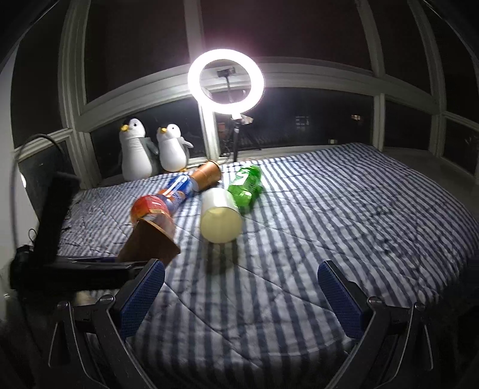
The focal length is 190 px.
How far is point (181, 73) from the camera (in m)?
0.58
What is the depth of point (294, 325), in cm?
18.3
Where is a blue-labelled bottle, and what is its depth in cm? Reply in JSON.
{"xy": [180, 187], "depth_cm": 44.4}
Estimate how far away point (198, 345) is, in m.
0.17
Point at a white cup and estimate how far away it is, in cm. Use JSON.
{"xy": [220, 220], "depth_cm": 30.3}
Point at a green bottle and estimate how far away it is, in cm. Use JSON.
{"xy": [247, 185], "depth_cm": 41.0}
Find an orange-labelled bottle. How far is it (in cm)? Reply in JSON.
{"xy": [156, 209], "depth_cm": 30.7}
